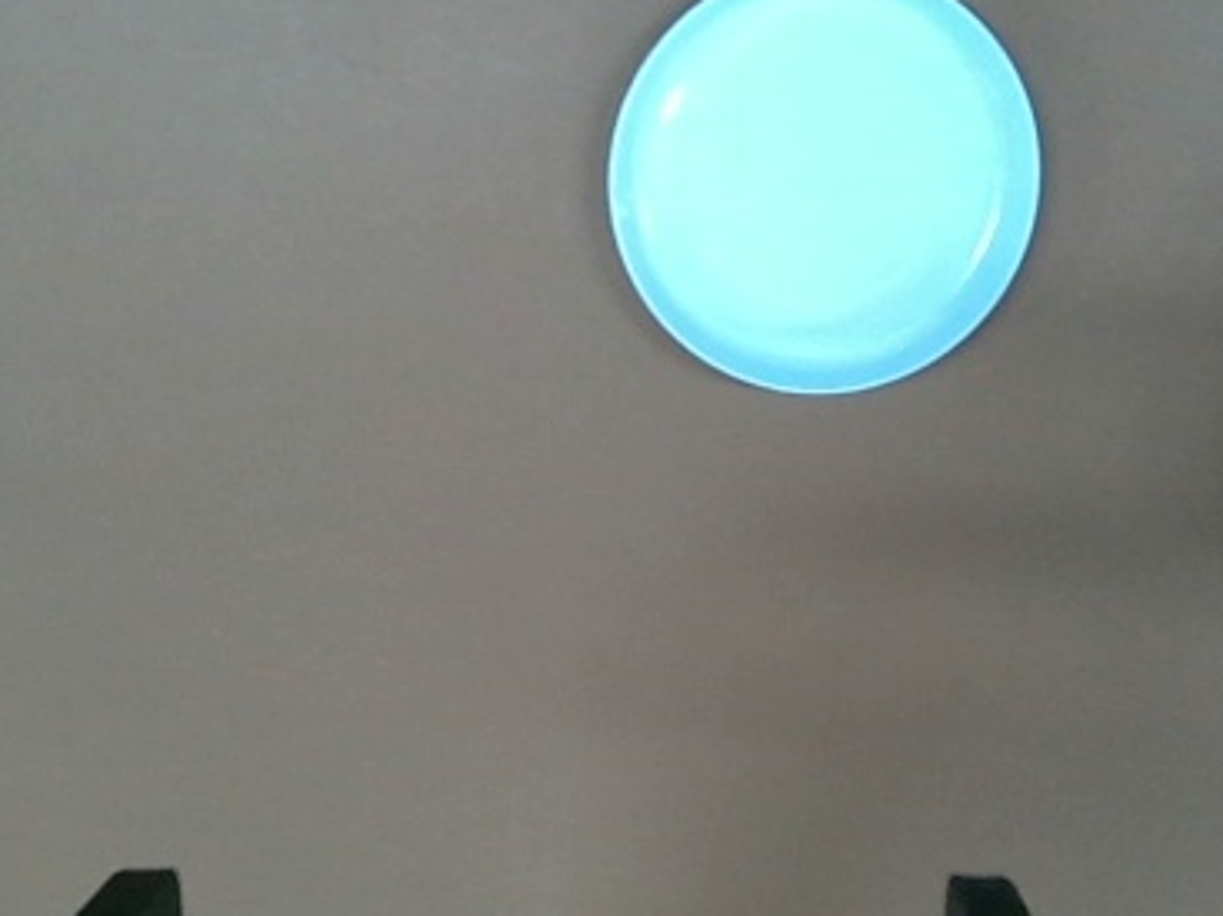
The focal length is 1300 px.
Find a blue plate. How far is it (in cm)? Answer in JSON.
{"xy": [828, 138], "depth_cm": 56.8}
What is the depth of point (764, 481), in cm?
61.4
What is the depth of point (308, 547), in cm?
63.6
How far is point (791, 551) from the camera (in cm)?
62.1
